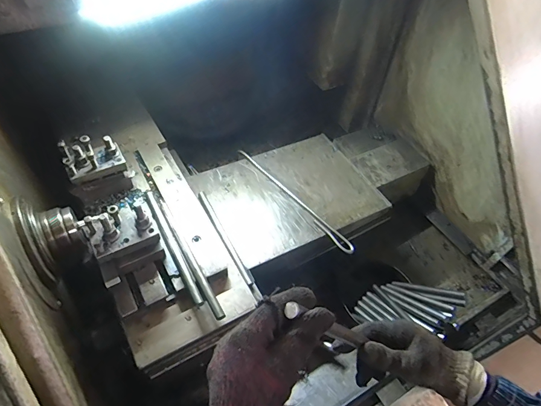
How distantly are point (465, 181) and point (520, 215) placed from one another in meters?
0.613

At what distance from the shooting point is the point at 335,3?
3.023ft

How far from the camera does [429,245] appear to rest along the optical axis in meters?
1.098

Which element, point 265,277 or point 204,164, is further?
point 204,164

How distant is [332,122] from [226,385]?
3.523ft

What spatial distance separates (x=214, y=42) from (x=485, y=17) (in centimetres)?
84.4

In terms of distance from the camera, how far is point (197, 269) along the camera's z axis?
619mm

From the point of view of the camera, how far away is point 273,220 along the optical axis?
81.6cm

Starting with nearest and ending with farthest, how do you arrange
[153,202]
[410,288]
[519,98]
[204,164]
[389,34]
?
[519,98] < [153,202] < [410,288] < [389,34] < [204,164]

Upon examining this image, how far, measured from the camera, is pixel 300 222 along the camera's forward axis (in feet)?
2.700

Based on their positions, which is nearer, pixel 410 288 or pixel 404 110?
pixel 410 288

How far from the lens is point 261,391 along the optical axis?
0.293 metres

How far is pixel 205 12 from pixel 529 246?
956mm

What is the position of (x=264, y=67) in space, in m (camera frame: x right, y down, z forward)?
(-0.020, -0.417, 1.138)

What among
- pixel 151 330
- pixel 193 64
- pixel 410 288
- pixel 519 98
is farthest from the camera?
pixel 193 64

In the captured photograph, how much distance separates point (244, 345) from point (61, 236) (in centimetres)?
40.2

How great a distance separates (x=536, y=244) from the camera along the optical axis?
44.5 cm

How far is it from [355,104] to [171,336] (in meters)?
0.912

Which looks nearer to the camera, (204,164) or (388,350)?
(388,350)

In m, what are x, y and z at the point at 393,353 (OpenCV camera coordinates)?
(0.145, 0.176, 0.431)

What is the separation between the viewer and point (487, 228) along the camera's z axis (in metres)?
1.009

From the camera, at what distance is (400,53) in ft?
3.413

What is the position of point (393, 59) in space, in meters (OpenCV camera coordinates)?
(0.358, -0.416, 1.067)
